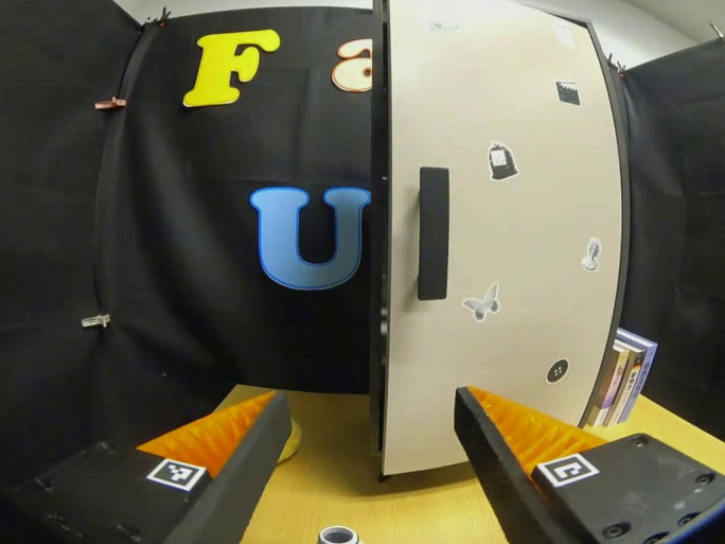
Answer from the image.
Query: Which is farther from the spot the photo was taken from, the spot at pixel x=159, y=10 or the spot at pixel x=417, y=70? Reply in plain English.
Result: Between the spot at pixel x=417, y=70 and the spot at pixel x=159, y=10, the one that lies farther from the camera is the spot at pixel x=159, y=10.
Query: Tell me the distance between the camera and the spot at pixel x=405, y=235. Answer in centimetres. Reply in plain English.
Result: The spot at pixel x=405, y=235 has a depth from the camera of 31.6 centimeters.
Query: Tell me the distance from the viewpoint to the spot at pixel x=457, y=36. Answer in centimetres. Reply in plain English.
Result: The distance from the camera to the spot at pixel x=457, y=36 is 28.0 centimeters.
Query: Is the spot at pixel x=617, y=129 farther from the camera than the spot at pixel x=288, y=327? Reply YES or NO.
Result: NO
